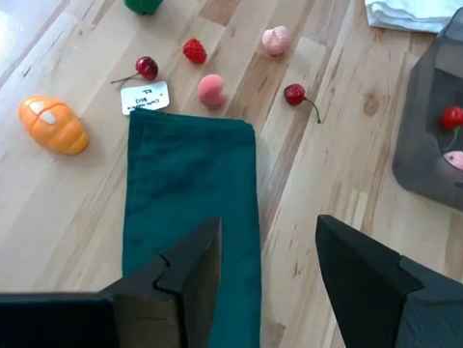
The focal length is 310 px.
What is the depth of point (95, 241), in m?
0.285
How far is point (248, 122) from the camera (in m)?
0.344
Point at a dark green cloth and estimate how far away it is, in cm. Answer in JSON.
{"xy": [191, 182], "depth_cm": 30.4}
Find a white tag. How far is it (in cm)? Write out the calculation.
Pixel: (146, 97)
Edge pixels: (122, 102), (168, 94)
Size in pixels = √((168 − 122)² + (102 − 94)²) = 47 px
Actual size ≈ 5.0 cm
Distance from the camera = focal length × actual size ÷ size in pixels = 310 × 5.0 ÷ 47 = 33.0 cm
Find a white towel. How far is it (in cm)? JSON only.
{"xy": [403, 14], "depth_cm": 40.7}
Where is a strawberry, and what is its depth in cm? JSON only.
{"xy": [193, 49], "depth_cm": 34.6}
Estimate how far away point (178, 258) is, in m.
0.072
